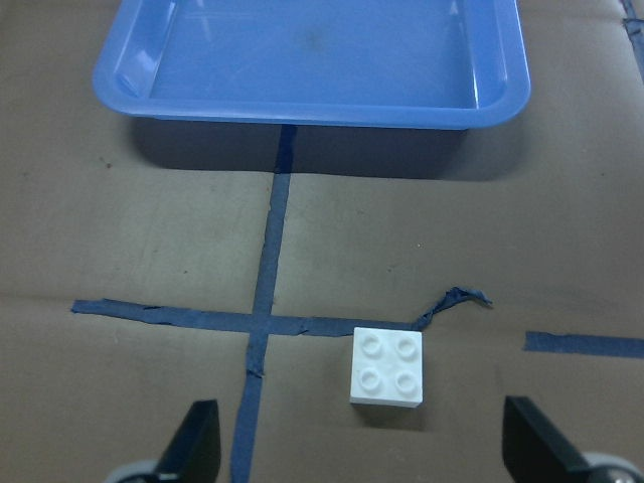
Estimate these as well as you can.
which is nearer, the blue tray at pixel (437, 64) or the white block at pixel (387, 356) the white block
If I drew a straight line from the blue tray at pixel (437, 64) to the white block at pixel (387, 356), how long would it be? approximately 21.2cm
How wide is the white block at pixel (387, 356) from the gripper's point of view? approximately 3.2cm
